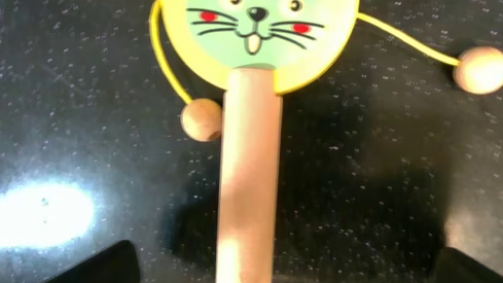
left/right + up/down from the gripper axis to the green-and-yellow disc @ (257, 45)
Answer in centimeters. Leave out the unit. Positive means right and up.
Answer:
[-0.8, 5.6]
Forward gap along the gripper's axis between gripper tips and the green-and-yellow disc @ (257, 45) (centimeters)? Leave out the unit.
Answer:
1.3
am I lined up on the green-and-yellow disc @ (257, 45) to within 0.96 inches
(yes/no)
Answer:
no
